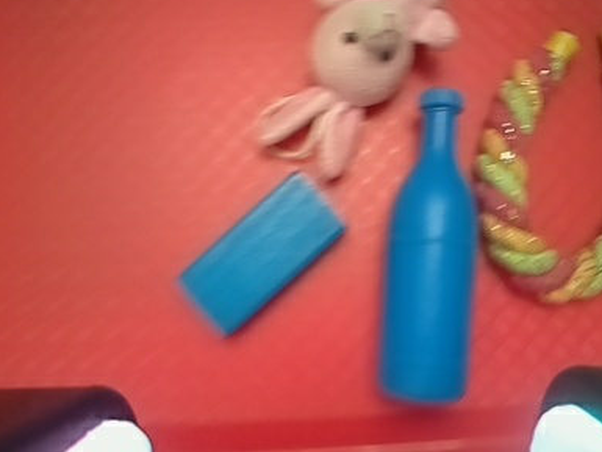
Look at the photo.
> Please give distance of the point at (x=324, y=240) from the bottle @ (x=429, y=258). [cm]
Looks like 4.0 cm.
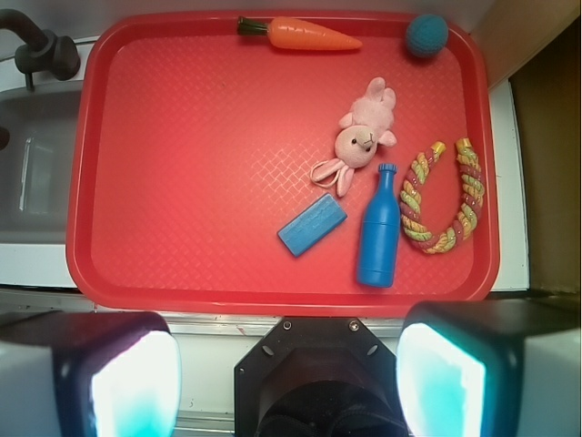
> Please give distance of the flat blue block @ (x=311, y=225) from the pink bunny @ (x=361, y=137). [cm]
Looks like 9.2 cm.
